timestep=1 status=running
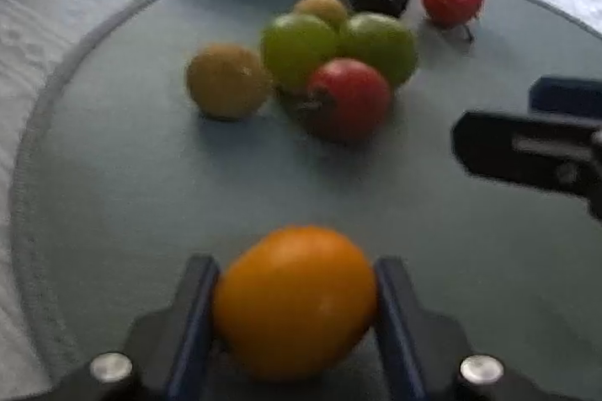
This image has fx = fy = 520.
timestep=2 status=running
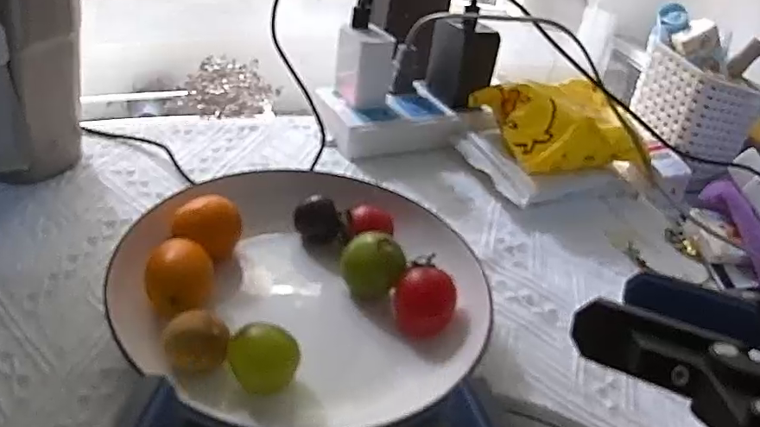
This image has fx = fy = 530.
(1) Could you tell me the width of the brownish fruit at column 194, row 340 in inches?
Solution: 1.1 inches.
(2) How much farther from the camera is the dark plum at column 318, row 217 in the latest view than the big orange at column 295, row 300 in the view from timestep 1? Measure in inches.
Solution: 7.2 inches.
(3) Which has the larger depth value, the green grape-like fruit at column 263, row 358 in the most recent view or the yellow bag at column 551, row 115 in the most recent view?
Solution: The yellow bag.
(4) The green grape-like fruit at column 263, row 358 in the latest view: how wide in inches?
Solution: 1.2 inches.
